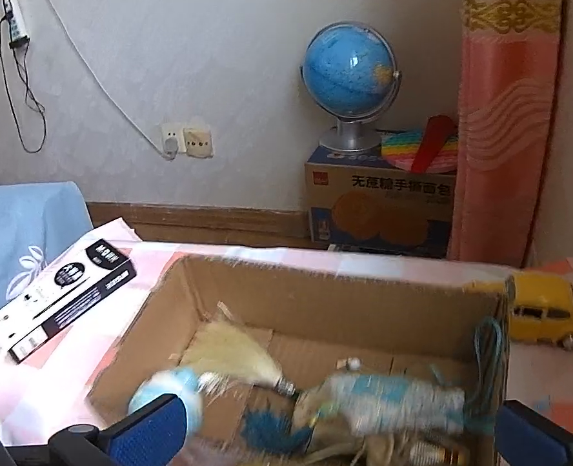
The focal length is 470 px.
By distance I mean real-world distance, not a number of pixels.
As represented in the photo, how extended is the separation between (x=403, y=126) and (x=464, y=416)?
99.0 centimetres

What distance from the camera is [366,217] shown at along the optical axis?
1042 mm

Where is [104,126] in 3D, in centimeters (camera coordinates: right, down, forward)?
(-58.4, -34.8, 144.2)

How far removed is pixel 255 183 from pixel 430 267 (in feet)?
3.343

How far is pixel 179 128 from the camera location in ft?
4.490

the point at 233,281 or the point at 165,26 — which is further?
the point at 165,26

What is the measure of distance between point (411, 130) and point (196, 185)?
68.1 cm

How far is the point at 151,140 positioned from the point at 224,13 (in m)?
0.467

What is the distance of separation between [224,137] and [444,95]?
0.610m

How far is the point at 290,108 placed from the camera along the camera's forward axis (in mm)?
1231

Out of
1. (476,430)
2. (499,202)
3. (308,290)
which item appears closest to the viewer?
(476,430)

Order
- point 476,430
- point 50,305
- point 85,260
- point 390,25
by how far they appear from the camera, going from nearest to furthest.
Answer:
point 476,430 < point 50,305 < point 85,260 < point 390,25

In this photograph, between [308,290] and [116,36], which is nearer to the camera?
[308,290]

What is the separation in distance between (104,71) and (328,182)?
2.641 feet

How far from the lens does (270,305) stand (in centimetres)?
33.9

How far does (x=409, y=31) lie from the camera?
1.026 meters

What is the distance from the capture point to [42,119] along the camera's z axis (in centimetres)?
149.4

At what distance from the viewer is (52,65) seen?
1359mm

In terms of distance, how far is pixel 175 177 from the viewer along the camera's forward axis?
4.831ft

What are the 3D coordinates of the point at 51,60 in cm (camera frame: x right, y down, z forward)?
(-76.2, -56.8, 134.9)

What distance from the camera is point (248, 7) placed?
1108 millimetres

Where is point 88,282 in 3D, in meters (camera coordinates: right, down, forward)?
(-0.189, 0.042, 0.427)
